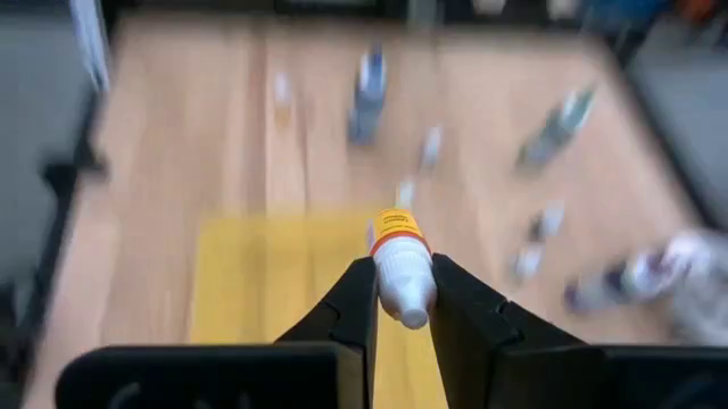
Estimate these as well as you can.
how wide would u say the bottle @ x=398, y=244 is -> Around 1.5 cm
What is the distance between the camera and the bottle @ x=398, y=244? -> Around 10.1 cm
